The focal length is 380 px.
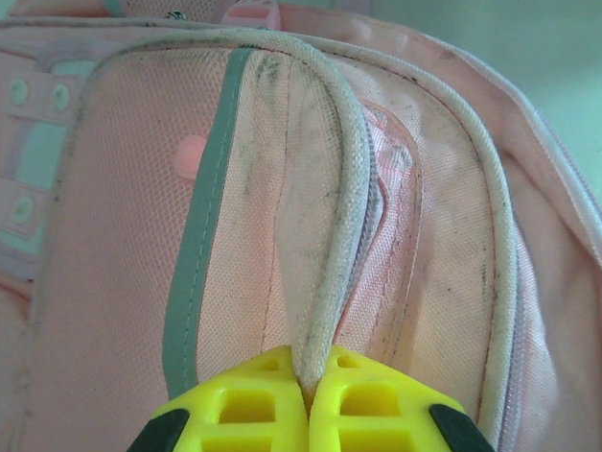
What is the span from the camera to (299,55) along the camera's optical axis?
0.305 feet

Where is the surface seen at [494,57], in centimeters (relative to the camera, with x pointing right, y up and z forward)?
(12.7, 11.1, 24.4)

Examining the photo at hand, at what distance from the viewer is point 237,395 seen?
0.233ft

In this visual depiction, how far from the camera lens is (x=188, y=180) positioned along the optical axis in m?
0.11

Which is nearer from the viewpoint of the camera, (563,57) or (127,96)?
(127,96)

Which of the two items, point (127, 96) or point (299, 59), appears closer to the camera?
point (299, 59)

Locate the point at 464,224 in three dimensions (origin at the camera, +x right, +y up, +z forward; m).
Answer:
(0.045, 0.001, 0.104)

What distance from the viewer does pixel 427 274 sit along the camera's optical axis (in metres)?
0.10

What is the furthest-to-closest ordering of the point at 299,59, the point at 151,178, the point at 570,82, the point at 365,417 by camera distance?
the point at 570,82, the point at 151,178, the point at 299,59, the point at 365,417

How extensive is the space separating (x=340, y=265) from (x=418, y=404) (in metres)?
0.03

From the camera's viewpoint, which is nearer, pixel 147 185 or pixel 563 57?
pixel 147 185

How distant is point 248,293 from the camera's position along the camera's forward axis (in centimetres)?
10.5

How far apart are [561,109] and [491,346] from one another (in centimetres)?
20.5

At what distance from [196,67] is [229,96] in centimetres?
1.7

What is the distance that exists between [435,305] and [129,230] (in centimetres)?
9.7

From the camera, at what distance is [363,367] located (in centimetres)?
7.8

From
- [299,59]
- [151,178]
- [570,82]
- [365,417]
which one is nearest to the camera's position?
[365,417]

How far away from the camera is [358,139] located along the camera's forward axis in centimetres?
7.9

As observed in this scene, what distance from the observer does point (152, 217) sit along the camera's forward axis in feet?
0.39

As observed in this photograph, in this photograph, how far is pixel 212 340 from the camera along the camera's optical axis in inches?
4.17

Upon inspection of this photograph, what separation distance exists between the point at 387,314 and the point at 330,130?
53 millimetres

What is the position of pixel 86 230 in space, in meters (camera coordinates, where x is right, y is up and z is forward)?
(-0.078, -0.002, 0.137)

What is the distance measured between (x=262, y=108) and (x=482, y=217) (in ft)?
0.22
